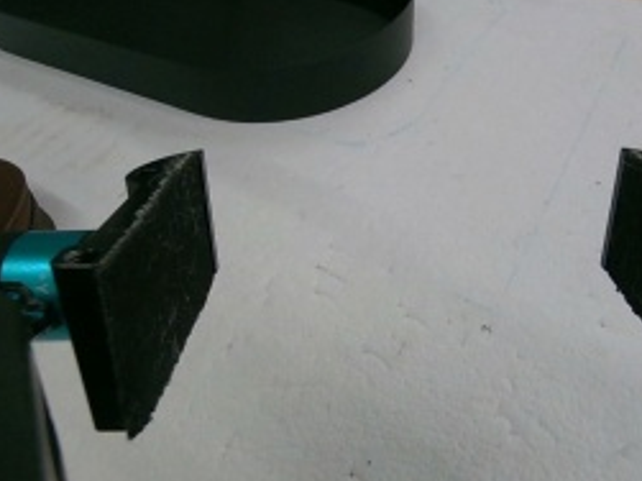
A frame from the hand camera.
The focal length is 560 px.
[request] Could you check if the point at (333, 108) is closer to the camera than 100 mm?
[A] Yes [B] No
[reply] [B]
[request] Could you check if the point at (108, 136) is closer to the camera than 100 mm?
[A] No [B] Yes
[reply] [A]
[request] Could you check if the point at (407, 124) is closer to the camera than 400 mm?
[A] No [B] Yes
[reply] [B]
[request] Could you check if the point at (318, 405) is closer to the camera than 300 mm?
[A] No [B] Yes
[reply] [B]
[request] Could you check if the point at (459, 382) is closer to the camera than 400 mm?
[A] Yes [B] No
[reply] [A]
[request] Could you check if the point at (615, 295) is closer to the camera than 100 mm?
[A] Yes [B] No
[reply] [B]
